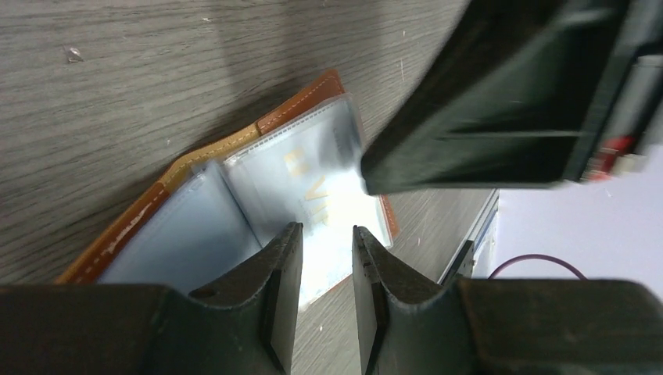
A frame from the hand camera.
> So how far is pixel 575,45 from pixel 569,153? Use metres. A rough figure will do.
0.04 metres
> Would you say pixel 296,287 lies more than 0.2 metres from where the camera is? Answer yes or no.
No
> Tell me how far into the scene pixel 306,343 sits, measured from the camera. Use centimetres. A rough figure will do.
21 centimetres
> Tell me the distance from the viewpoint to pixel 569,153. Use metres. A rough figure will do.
0.12 metres
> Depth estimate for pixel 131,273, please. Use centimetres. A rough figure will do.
11 centimetres
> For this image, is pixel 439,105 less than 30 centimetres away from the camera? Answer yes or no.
Yes
